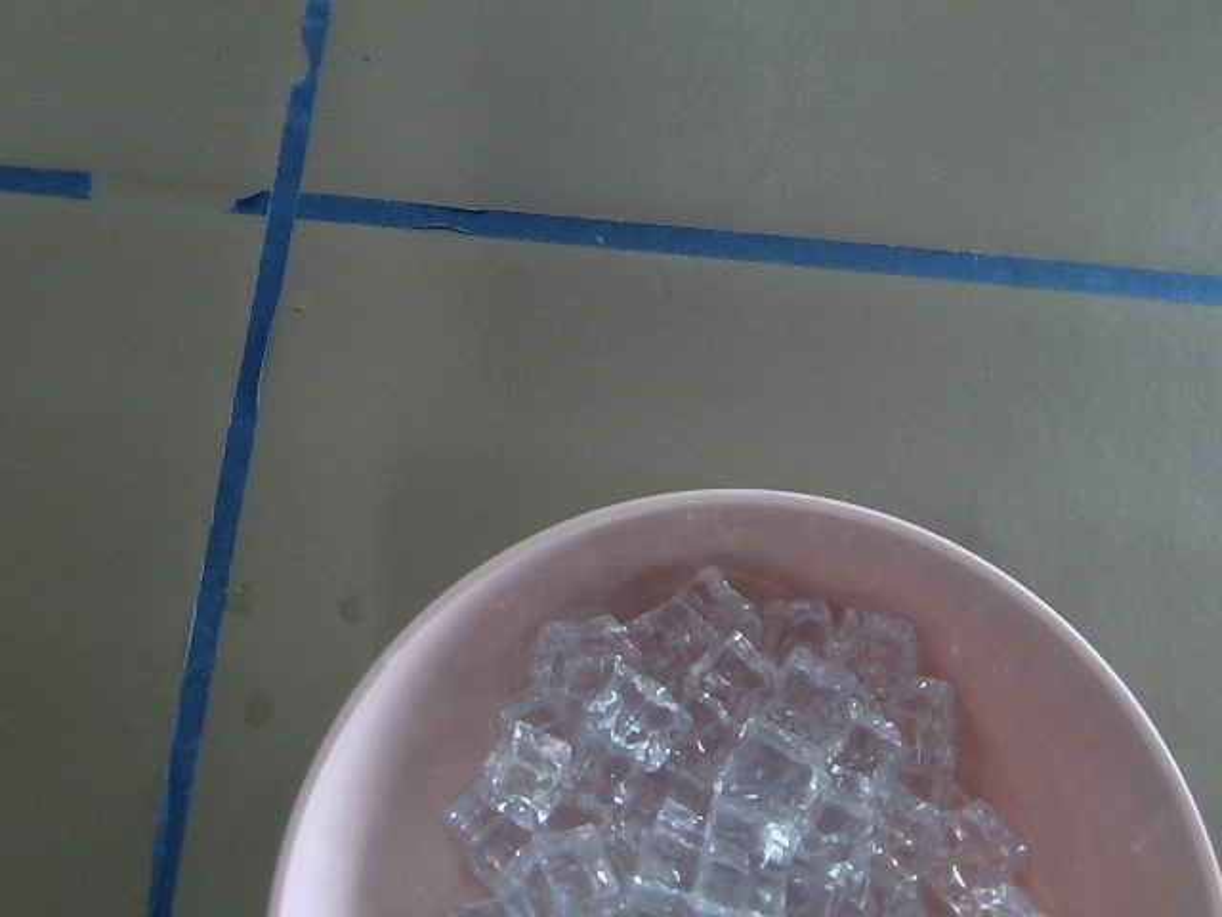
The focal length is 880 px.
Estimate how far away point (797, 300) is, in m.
0.303
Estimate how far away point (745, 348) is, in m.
0.302
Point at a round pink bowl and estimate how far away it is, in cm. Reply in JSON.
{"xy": [1058, 746], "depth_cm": 21.4}
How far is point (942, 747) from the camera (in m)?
0.246
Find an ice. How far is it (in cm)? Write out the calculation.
Position in the image: (791, 625)
Endpoints: (762, 631), (831, 631)
Span in the image = 831 - 762 = 69 px
Physical span ≈ 1.9 cm
Distance from the camera = focal length · physical span / span in the image = 880 · 1.9 / 69 = 24.2 cm
